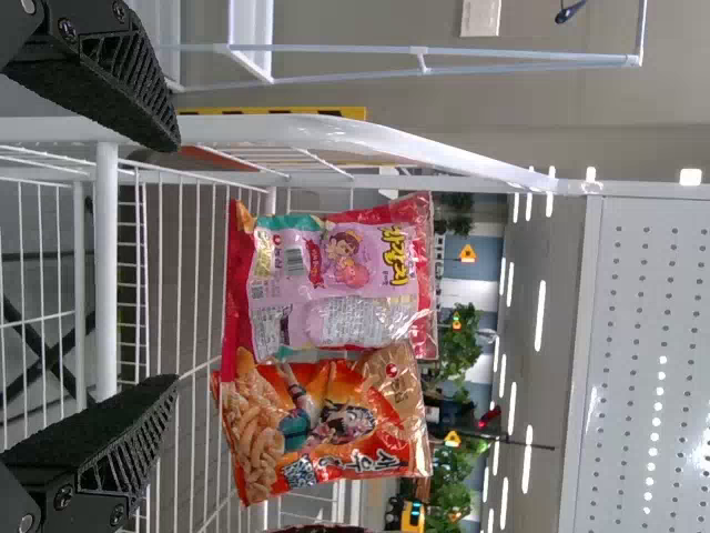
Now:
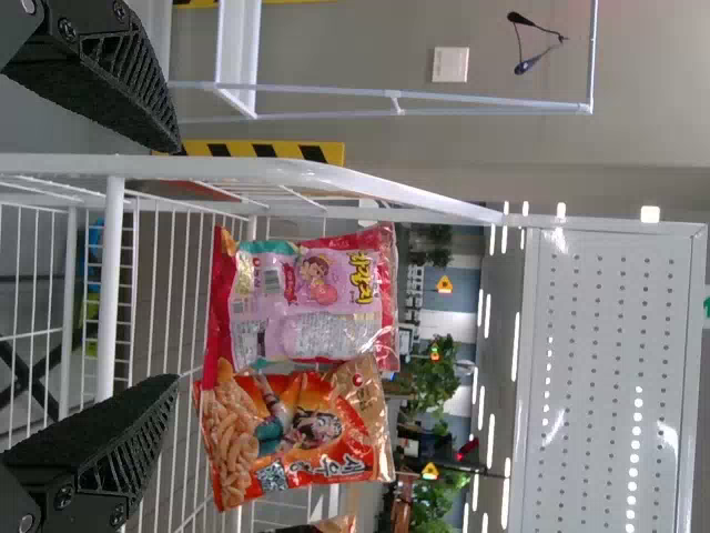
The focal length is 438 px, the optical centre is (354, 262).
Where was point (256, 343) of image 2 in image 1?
[279, 331]
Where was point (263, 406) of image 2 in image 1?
[288, 398]
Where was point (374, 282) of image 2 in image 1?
[410, 260]
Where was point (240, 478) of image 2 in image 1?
[265, 474]
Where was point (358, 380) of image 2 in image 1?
[393, 370]
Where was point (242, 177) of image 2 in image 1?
[258, 140]
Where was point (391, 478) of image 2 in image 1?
[428, 472]
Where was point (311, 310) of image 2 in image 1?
[339, 293]
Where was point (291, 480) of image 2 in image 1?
[319, 475]
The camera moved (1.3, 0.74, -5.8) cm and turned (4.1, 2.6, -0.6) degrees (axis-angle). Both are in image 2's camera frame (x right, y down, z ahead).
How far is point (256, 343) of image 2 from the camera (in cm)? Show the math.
Same point in image 1: (279, 331)
Lens distortion: small
Corrected for the turn = (279, 331) rotated by (-4.1, -2.6, 0.6) degrees = (256, 363)
Shift in y = 363 - 343 = 20 px
Pixels from centre = 363 - 262 = 101 px
Depth = (focal length × move down - pixels from centre × move ahead) / shift = (438 × 0.74 - 101 × (-5.8)) / 20 = (324.12 - (-585.8)) / 20 = 909.92 / 20 = 45.5 cm
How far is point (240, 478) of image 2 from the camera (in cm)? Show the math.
Same point in image 1: (265, 474)
Lens distortion: small
Corrected for the turn = (265, 474) rotated by (-4.1, -2.6, 0.6) degrees = (238, 516)
Shift in y = 516 - 478 = 38 px
Pixels from centre = 516 - 262 = 254 px
Depth = (focal length × move down - pixels from centre × move ahead) / shift = (438 × 0.74 - 254 × (-5.8)) / 38 = (324.12 - (-1473.2)) / 38 = 1797.32 / 38 = 47.3 cm
